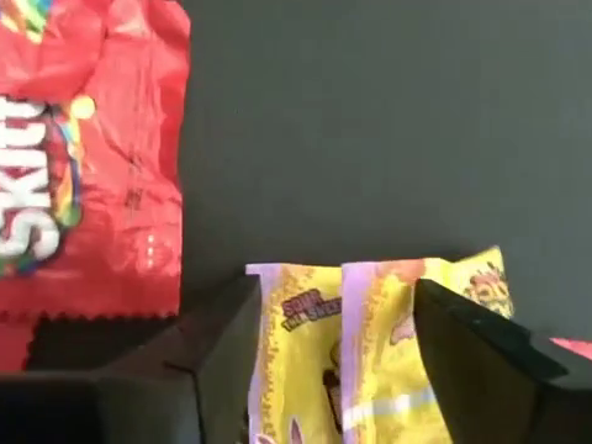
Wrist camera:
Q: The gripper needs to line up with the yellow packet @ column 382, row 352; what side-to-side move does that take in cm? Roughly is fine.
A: right 1 cm
